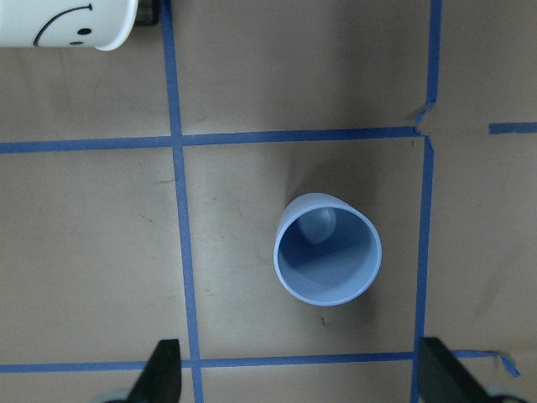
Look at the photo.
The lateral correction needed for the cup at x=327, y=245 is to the right.
